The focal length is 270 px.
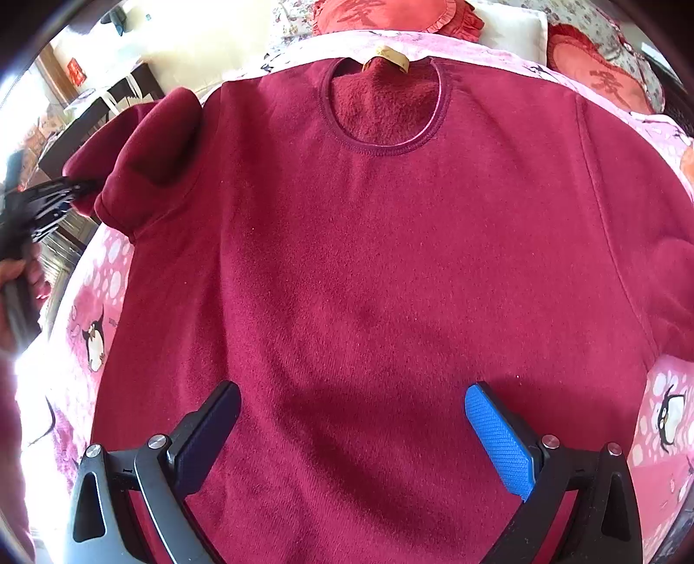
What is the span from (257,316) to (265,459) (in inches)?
2.90

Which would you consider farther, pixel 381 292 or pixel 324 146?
pixel 324 146

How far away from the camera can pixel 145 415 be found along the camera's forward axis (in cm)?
12.7

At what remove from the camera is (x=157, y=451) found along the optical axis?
2.25 inches

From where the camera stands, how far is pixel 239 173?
15.9 cm

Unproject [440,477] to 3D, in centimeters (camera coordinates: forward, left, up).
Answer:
(9.6, -4.1, -7.5)

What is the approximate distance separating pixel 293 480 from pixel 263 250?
12.5 cm

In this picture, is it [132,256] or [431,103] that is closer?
[431,103]

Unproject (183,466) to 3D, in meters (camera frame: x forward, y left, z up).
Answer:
(0.057, 0.049, -0.046)

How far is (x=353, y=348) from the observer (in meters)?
0.123

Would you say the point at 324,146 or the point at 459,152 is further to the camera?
the point at 324,146

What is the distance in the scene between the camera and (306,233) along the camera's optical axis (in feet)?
0.494

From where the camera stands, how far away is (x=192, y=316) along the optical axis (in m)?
0.145

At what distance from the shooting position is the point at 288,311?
0.445 ft

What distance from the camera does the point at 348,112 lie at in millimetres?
149

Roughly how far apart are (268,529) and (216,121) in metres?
0.284

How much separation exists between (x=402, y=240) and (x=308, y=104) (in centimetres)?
13.1
